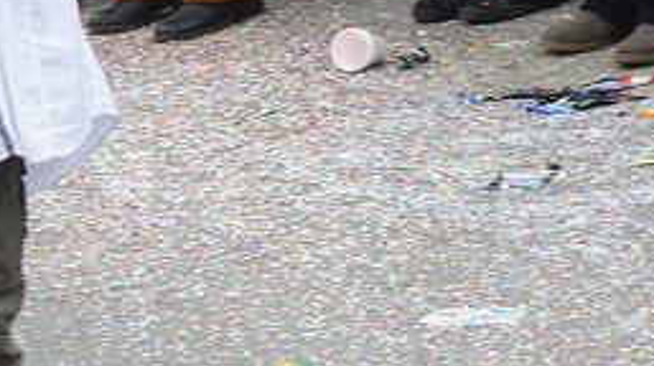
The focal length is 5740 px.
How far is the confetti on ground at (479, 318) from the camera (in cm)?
996.6
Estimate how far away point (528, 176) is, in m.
11.257
